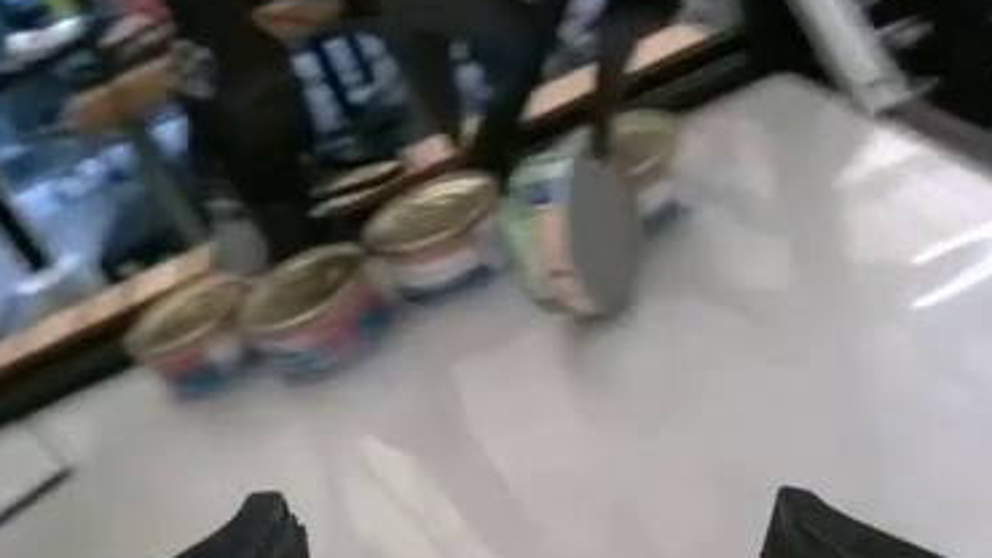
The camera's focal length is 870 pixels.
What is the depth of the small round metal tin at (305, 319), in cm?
51.1
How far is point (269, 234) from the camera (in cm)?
60.6
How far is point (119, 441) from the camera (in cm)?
55.9
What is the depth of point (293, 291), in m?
0.53
